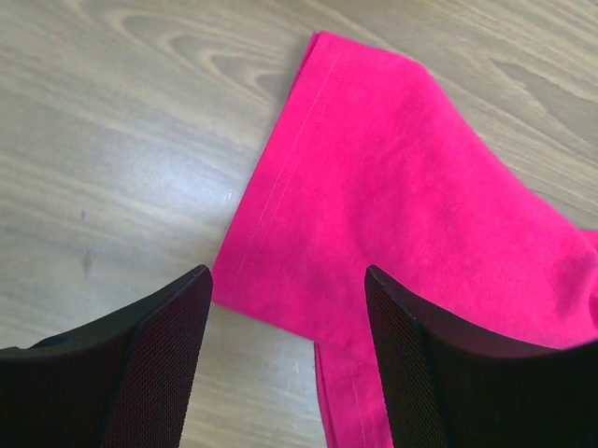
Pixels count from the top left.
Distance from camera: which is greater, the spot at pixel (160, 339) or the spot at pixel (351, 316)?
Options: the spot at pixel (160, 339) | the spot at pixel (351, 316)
the spot at pixel (351, 316)
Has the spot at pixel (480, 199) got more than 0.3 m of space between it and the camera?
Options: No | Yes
No
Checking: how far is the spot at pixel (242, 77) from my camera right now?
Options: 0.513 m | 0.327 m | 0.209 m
0.209 m
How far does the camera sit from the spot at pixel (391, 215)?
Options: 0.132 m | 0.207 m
0.207 m
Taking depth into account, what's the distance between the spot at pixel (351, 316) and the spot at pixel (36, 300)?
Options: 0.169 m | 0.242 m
0.169 m
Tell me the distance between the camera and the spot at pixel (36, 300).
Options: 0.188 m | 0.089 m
0.188 m
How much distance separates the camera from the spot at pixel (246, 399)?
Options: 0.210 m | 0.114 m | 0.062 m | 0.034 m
0.210 m
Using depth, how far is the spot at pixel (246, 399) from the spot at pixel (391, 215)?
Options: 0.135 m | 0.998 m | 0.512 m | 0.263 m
0.135 m
